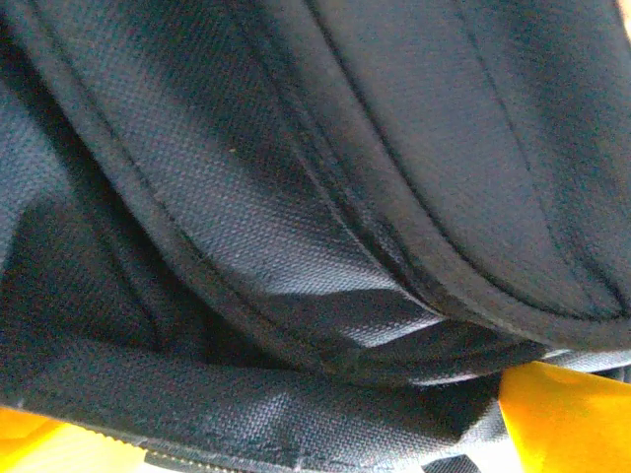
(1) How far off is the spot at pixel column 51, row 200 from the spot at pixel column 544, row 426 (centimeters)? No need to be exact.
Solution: 10 centimeters
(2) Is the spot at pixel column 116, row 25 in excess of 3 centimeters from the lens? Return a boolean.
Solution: true
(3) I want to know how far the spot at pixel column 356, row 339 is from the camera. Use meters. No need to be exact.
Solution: 0.08 meters
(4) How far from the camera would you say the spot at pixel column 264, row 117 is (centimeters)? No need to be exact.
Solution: 7 centimeters
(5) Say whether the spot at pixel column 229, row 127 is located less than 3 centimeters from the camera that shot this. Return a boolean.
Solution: false
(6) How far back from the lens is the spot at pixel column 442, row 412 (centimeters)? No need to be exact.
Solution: 9 centimeters
